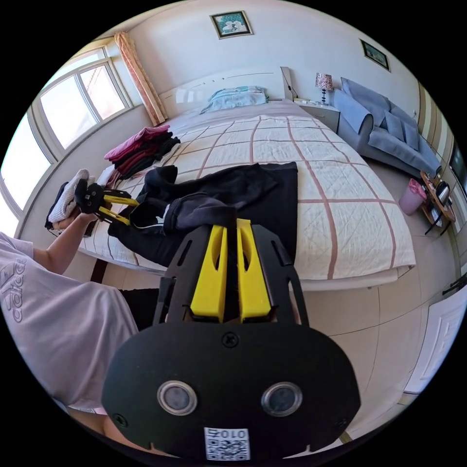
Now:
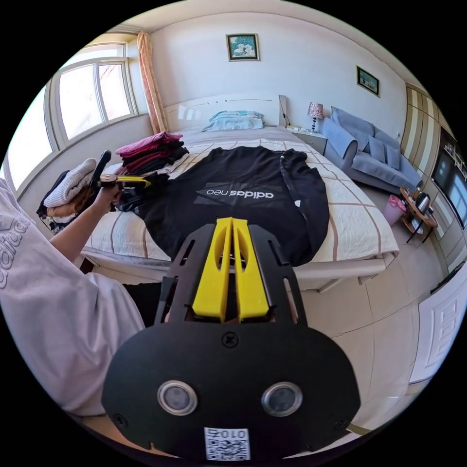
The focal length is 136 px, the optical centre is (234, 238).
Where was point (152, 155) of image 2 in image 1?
[138, 154]
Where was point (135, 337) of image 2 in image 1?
on the gripper
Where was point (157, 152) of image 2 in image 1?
[141, 150]
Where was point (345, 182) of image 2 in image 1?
[358, 166]
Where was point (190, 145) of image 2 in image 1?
[185, 131]
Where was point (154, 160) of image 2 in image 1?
[141, 159]
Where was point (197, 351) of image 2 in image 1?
on the gripper
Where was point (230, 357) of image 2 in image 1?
on the gripper
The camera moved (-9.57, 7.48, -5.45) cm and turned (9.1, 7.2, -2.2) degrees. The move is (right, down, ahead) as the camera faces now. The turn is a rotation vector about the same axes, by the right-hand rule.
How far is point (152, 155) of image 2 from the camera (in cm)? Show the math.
Same point in image 1: (138, 154)
Lens distortion: too large to triangulate
Depth ≈ 53.7 cm
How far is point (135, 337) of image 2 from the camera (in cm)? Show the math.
Same point in image 1: it moves with the camera, so can't triangulate
Depth ≈ 4.0 cm
